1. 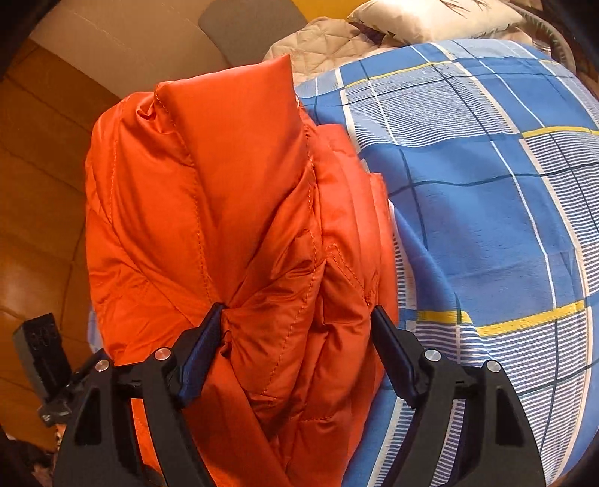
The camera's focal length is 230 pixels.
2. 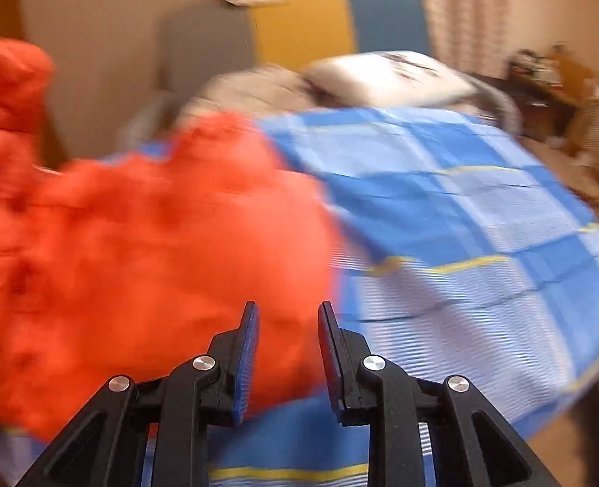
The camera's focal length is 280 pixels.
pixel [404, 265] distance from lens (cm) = 23.4
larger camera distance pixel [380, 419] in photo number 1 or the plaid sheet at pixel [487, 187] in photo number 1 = plaid sheet at pixel [487, 187] in photo number 1
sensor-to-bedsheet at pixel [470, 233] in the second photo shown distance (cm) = 26.0
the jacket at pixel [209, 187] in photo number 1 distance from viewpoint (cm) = 9.5
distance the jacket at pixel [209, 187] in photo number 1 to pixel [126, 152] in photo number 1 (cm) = 6.8
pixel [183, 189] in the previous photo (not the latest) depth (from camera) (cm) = 10.1
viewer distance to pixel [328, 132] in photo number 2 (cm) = 43.0
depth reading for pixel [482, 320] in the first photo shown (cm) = 11.0
